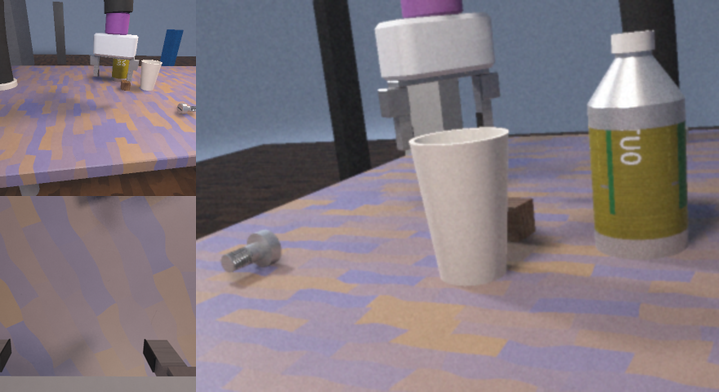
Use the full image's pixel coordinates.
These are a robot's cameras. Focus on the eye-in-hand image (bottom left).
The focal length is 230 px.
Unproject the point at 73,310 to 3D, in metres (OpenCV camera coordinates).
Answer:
(-0.023, 0.016, 0.222)

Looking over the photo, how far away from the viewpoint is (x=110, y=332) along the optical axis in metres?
0.232

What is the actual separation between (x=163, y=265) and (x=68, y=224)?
0.092 meters

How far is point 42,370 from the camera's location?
0.239m

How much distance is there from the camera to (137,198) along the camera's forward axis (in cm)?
19.8

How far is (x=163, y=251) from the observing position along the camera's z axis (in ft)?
0.698

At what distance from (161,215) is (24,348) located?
0.580 feet

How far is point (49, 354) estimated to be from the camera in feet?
0.767

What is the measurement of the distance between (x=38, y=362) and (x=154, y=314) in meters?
0.125

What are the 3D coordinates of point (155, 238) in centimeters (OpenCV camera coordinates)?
(4.9, -4.8, 20.9)

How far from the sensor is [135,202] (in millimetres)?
199

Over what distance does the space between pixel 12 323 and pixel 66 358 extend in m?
0.065

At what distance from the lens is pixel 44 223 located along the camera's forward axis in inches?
7.78

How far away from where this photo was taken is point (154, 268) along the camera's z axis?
0.216m

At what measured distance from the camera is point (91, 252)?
0.208 metres

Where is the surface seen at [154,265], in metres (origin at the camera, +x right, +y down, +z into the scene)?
(0.050, -0.025, 0.216)
